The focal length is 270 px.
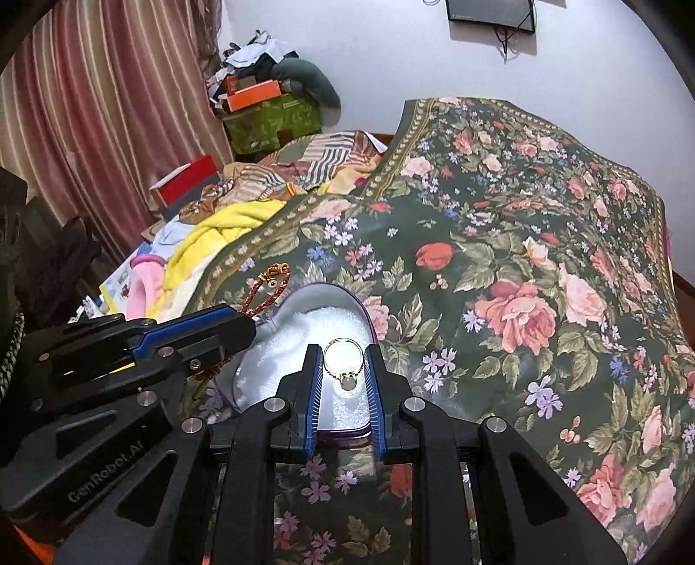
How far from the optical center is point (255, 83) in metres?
1.06

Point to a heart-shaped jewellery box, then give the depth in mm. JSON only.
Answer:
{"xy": [304, 335], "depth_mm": 160}

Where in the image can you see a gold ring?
[342,359]

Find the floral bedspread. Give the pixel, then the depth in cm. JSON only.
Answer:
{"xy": [513, 270], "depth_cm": 16.8}

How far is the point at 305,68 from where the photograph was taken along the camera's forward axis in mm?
1078

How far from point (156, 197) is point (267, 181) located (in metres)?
0.55

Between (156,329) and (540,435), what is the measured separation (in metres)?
0.21

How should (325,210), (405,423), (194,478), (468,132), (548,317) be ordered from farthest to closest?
(468,132)
(325,210)
(548,317)
(405,423)
(194,478)

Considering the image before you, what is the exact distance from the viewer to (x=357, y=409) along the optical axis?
0.12 meters

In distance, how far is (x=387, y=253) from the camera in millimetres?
219

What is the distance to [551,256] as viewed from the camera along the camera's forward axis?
174mm

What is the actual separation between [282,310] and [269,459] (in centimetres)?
11.4

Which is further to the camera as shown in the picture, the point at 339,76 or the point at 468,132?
the point at 339,76

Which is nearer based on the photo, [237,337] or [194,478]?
[194,478]

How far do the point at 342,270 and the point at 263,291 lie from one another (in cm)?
6.8

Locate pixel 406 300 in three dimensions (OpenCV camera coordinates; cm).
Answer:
(4.8, 0.9, 18.6)

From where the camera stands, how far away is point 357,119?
54.61 inches

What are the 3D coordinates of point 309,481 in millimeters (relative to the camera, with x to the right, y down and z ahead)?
(-16, 109, 122)

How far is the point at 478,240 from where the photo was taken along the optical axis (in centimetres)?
19.2

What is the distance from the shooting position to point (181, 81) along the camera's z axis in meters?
1.05
